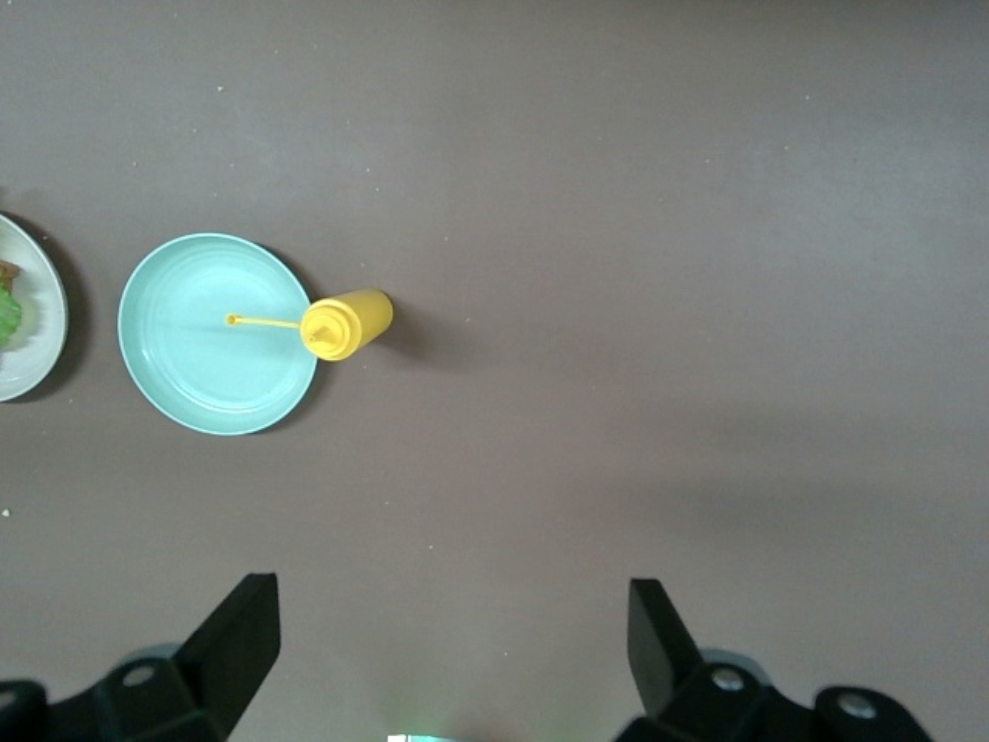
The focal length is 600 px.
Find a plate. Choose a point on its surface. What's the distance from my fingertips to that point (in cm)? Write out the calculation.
Where the fingertips would meet: pixel (458, 591), depth: about 16.4 cm
Plate: pixel (224, 379), depth: about 60.6 cm
Forward = object depth - fingertip depth = 60.6 - 16.4 = 44.2 cm
Right of the fingertips: about -26.7 cm
Down from the fingertips: about -5.4 cm
Straight-line distance = sqrt(forward^2 + right^2 + down^2) = sqrt(44.2^2 + (-26.7)^2 + (-5.4)^2) = 51.9 cm
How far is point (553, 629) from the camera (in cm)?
65.9
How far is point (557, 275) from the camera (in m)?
0.58
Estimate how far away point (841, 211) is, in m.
0.56
